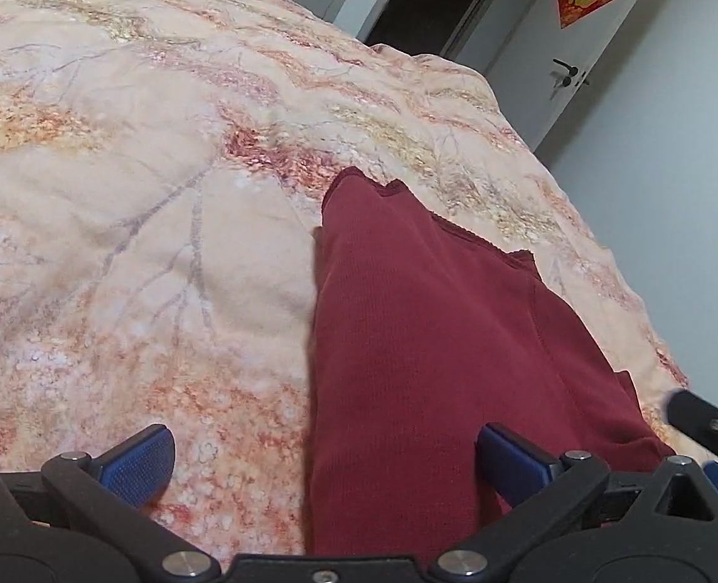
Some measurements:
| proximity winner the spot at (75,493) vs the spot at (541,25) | The spot at (75,493) |
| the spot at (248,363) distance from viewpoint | 20.0 centimetres |
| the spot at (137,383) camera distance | 16.6 centimetres |
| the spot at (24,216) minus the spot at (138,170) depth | -8.3 centimetres |
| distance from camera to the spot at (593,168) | 215.3 centimetres |
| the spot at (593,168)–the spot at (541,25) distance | 92.6 centimetres |
